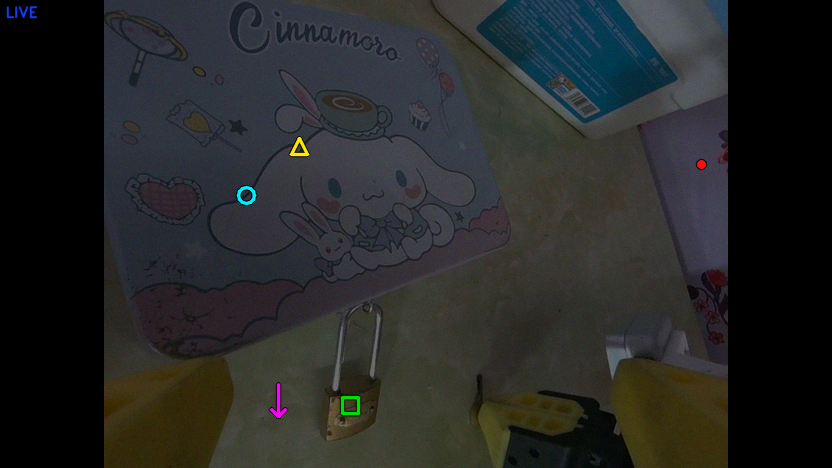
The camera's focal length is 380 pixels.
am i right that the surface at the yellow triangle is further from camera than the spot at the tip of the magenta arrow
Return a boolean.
False
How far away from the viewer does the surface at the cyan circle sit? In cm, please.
13 centimetres.
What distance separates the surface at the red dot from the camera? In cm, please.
61 centimetres.
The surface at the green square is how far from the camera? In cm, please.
19 centimetres.
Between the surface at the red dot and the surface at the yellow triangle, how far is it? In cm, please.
69 centimetres.
